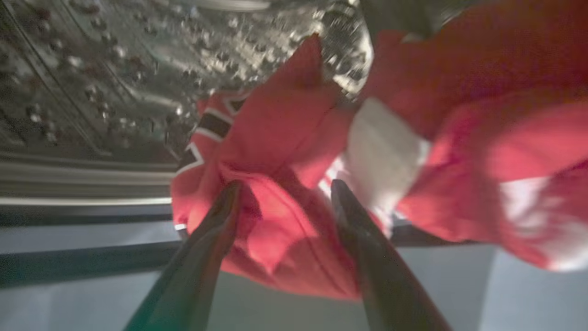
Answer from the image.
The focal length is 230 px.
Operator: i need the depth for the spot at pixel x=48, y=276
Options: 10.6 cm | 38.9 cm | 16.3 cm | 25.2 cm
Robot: 10.6 cm
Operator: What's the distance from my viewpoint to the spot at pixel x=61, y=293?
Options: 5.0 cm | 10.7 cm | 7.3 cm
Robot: 10.7 cm
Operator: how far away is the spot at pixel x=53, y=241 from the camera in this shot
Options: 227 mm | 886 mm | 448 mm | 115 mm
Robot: 115 mm
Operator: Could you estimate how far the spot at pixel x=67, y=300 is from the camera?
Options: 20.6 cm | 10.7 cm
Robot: 10.7 cm
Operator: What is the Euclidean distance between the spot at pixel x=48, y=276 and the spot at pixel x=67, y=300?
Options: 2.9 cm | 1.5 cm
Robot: 1.5 cm
